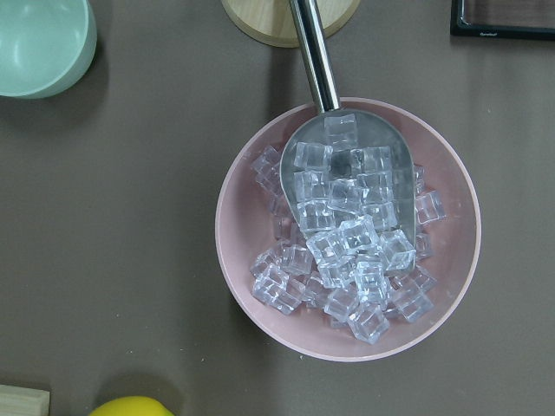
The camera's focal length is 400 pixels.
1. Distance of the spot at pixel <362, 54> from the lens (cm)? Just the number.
40.3
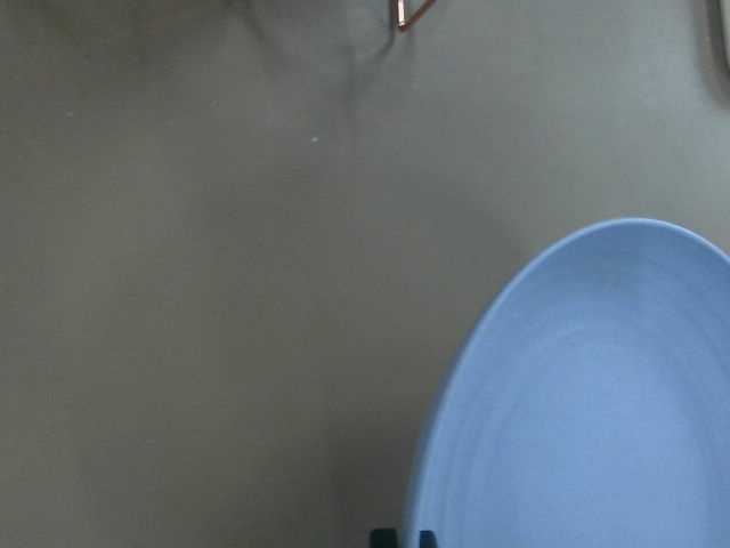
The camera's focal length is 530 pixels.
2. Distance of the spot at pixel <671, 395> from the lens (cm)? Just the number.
21.6
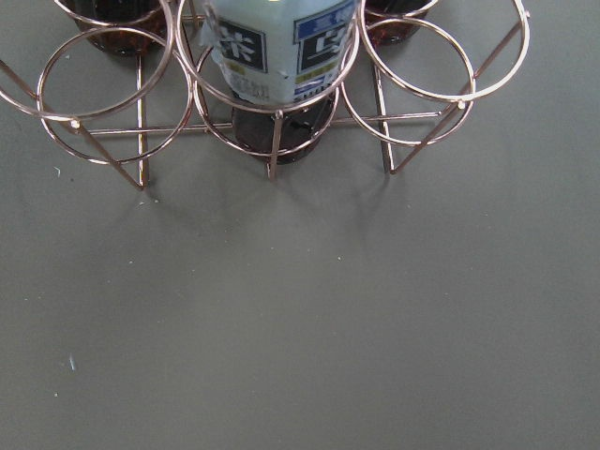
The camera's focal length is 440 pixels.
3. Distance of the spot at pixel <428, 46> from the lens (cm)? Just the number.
34.5
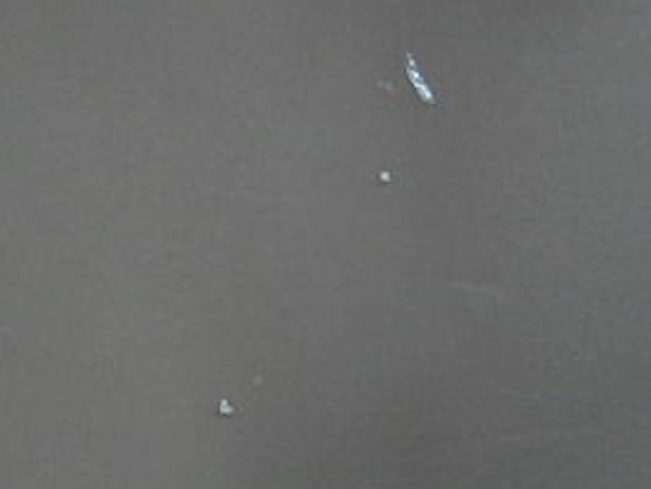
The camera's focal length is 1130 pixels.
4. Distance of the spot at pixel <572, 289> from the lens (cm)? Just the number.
21.3
